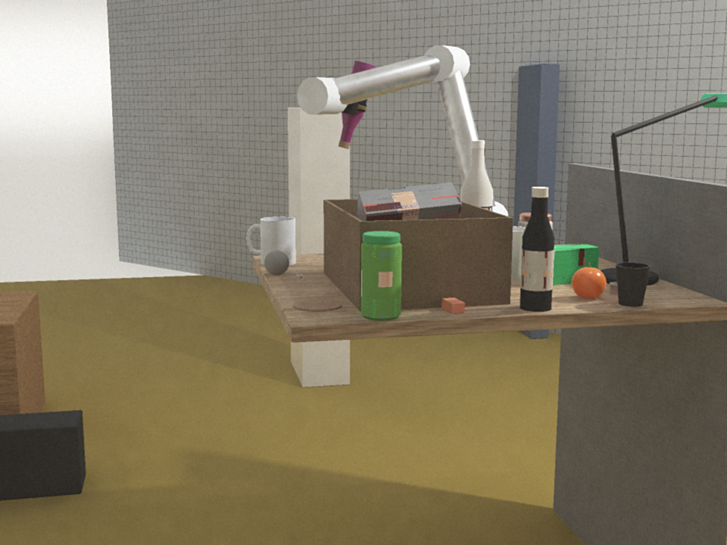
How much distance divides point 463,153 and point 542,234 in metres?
0.625

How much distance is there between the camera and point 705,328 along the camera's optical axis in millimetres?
1834

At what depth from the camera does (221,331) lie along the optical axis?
4687 millimetres

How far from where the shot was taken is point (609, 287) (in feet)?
6.056

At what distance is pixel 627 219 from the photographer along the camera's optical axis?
2.135 metres

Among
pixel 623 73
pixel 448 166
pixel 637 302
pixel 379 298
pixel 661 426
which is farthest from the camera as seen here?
pixel 448 166

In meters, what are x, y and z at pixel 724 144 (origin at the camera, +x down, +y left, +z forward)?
(-0.580, -1.631, 4.030)

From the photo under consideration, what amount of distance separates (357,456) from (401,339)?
1.557 meters

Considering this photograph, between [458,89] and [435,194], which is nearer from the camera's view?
[435,194]

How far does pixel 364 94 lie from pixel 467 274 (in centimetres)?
64.8

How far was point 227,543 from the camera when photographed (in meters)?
2.419

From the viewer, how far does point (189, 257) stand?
632.2cm

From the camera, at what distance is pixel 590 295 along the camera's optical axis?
5.806 feet

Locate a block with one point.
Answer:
(453, 306)

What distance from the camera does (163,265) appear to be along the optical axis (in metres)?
6.503

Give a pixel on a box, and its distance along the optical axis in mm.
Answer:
[410, 203], 1791 mm

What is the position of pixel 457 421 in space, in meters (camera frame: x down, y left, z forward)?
(0.563, -0.355, 3.358)

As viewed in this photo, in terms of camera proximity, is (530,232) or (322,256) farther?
(322,256)

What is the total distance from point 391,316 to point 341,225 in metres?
0.303
